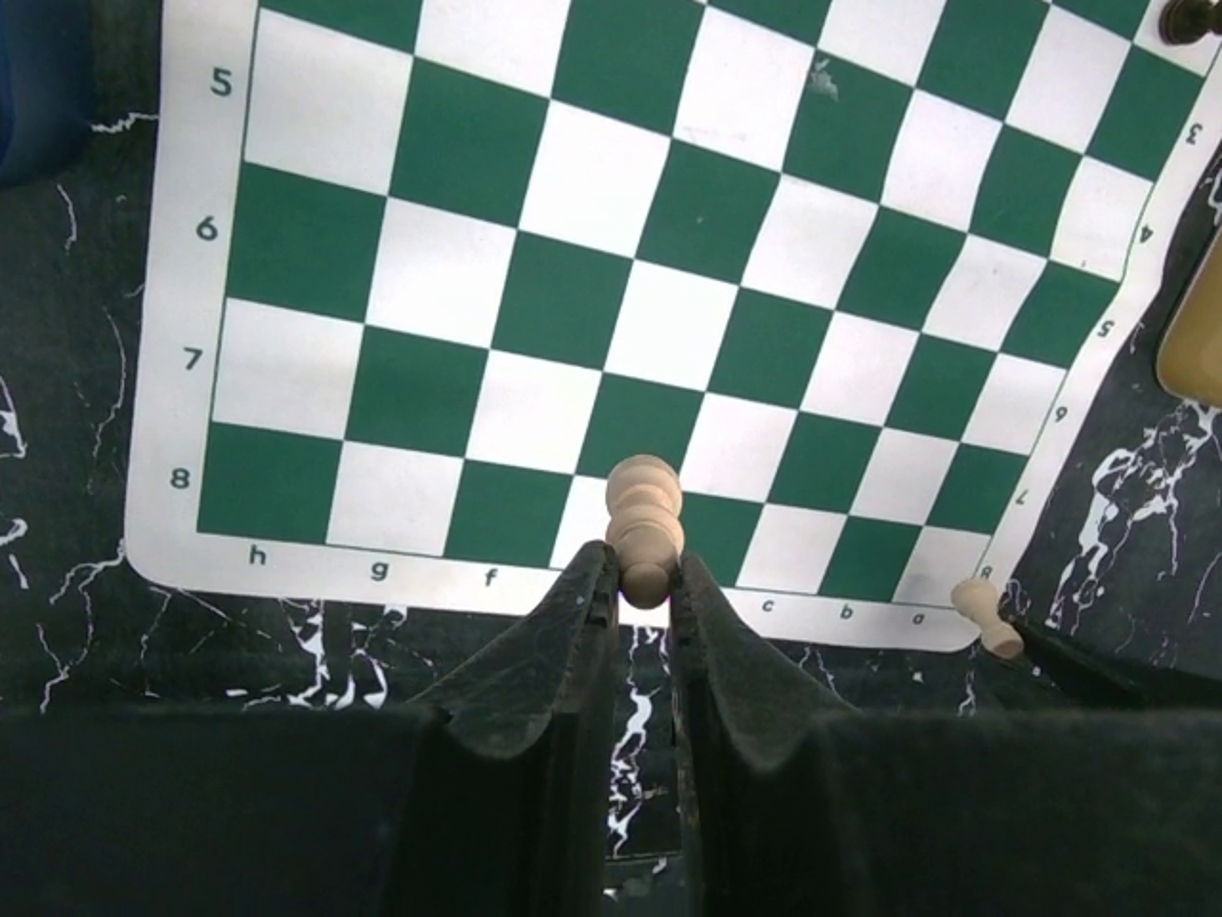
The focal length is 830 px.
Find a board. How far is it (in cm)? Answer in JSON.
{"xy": [745, 237], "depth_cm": 26.2}
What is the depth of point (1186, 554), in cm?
39.2
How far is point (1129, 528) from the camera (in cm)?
37.3
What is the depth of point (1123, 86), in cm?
27.9
